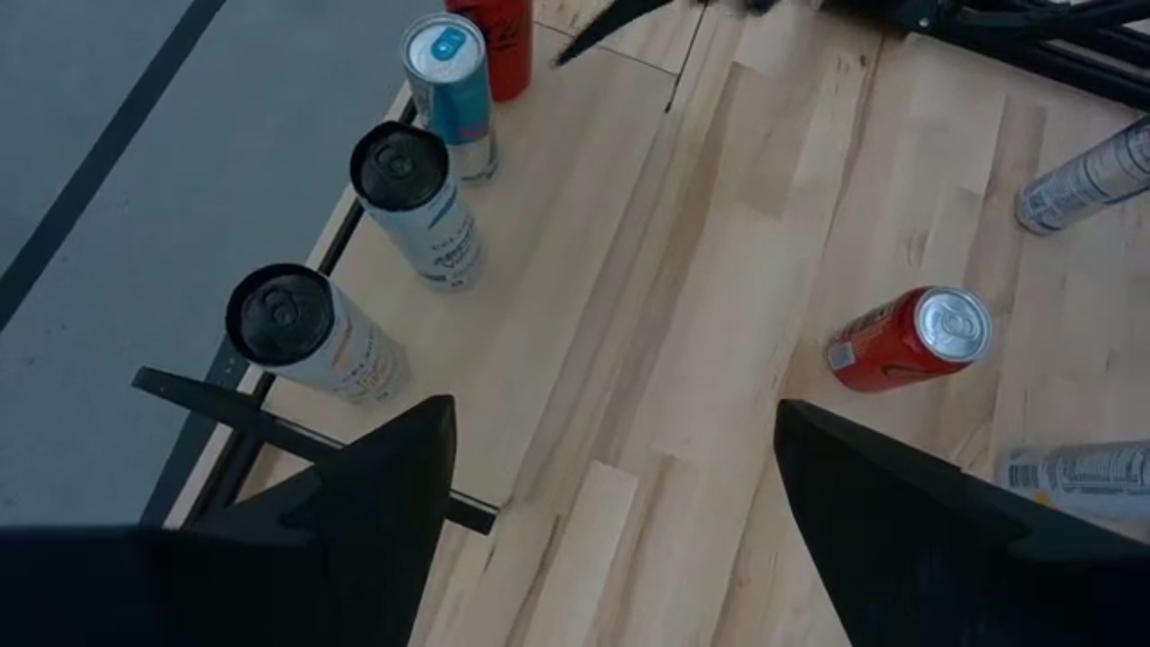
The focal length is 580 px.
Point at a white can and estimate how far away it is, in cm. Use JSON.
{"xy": [300, 331], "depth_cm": 29.0}
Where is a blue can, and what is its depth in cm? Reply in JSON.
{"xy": [444, 53], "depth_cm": 36.3}
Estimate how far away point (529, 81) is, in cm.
50.8
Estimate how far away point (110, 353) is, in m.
1.268
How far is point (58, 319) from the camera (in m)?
1.282
